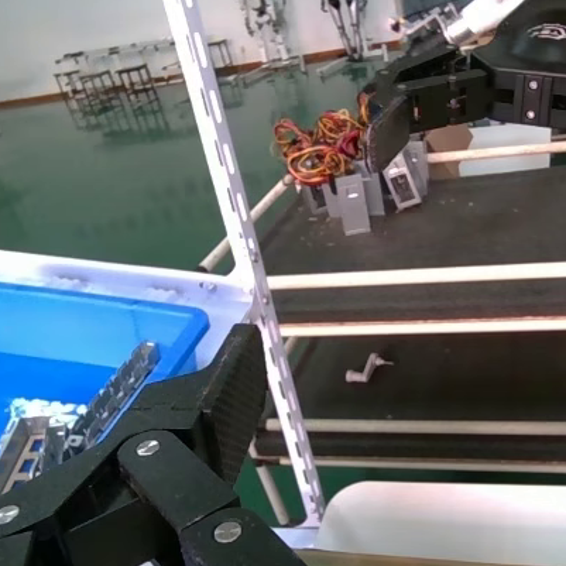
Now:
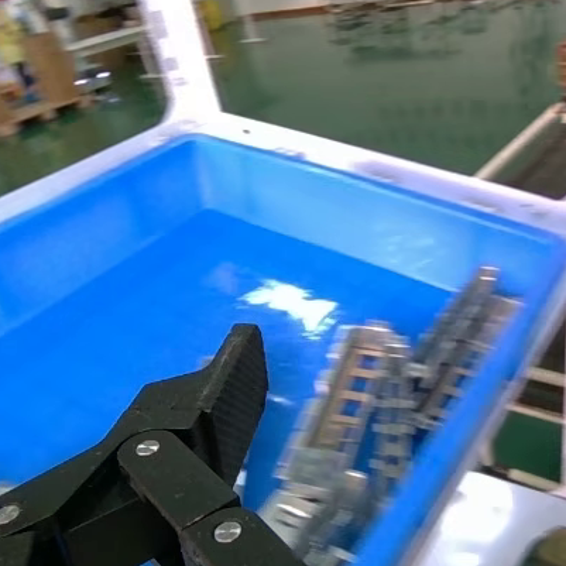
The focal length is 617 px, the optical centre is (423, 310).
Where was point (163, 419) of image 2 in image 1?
on the gripper
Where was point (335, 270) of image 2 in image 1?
[16, 370]
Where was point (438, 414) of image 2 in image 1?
hidden
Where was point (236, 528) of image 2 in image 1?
on the gripper
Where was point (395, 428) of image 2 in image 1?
hidden
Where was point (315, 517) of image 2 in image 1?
out of view
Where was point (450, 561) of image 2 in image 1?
out of view
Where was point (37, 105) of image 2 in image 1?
out of view
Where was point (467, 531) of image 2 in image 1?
out of view
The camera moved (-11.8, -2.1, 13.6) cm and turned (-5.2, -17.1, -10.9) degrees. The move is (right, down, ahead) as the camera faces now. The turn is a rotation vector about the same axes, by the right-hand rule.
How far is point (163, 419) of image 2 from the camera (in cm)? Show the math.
Match in image 1: it moves with the camera, so can't triangulate
Depth ≈ 11.4 cm
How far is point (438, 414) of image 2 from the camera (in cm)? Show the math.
Match in image 1: hidden, so can't triangulate
Depth ≈ 36.5 cm
